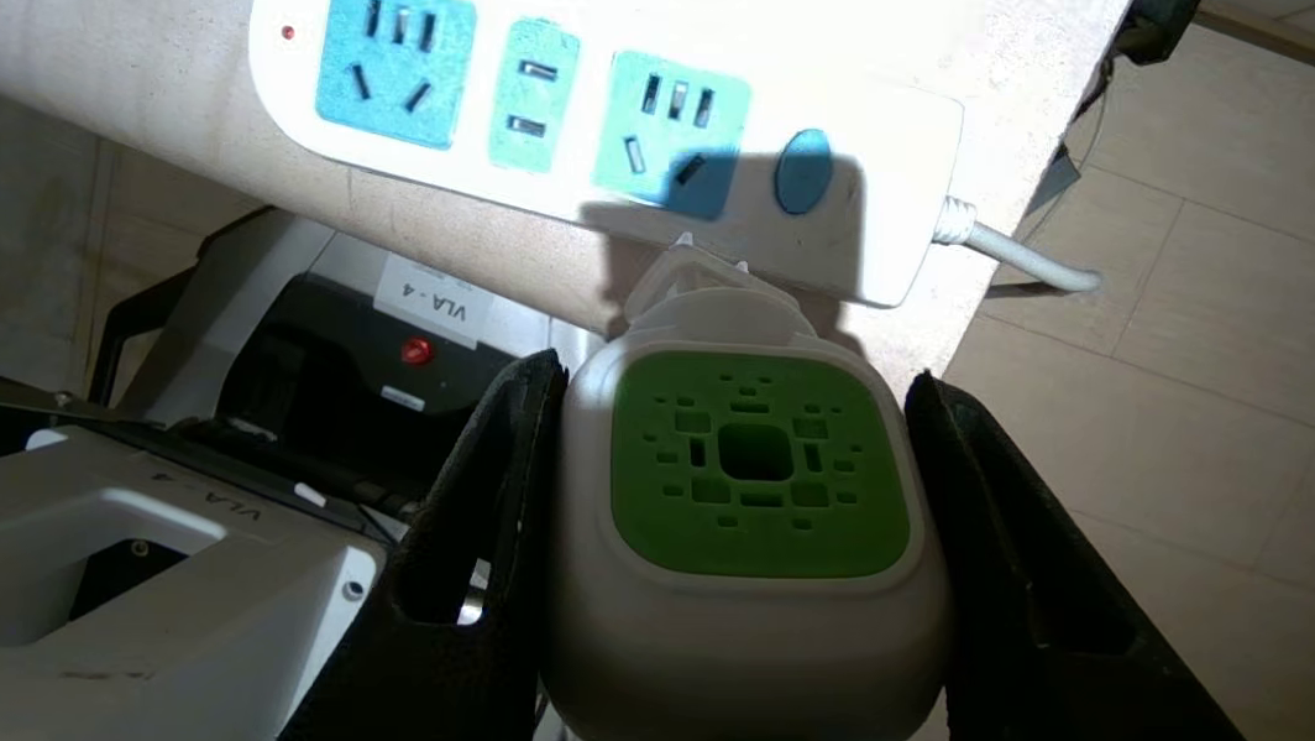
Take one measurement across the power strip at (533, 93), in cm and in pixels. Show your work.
True size ≈ 16.9 cm
Endpoints: (251, 16), (943, 205)
Apparent size = √((943 - 251)² + (205 - 16)²) = 717 px
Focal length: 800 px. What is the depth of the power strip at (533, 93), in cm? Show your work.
Distance = focal length · true size / apparent size = 800 · 16.9 / 717 = 18.9 cm
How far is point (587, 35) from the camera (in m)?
0.185
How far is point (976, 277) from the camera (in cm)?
22.2
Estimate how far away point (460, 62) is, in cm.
18.7
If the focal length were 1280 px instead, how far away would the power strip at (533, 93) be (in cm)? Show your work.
Distance = focal length · true size / apparent size = 1280 · 16.9 / 717 = 30.2 cm
